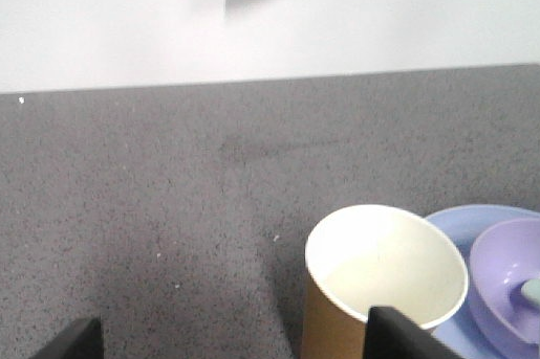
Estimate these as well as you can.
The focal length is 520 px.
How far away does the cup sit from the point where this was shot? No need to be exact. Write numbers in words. Thirty-four centimetres
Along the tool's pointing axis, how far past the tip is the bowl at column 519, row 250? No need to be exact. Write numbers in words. Twenty-seven centimetres
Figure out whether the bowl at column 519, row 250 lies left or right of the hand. Right
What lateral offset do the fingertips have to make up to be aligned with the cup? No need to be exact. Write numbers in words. Right nine centimetres
